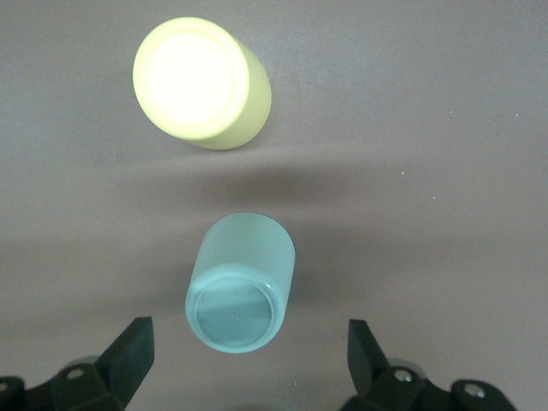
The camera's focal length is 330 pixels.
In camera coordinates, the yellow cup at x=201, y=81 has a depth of 15.7 centimetres.
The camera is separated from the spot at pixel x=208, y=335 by 18.8 centimetres.
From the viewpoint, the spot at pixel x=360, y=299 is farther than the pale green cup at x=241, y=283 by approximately 9.4 centimetres.
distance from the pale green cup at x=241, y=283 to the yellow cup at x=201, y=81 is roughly 10.5 centimetres
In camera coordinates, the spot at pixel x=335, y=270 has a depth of 26.8 centimetres.
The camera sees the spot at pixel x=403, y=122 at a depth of 24.3 centimetres.
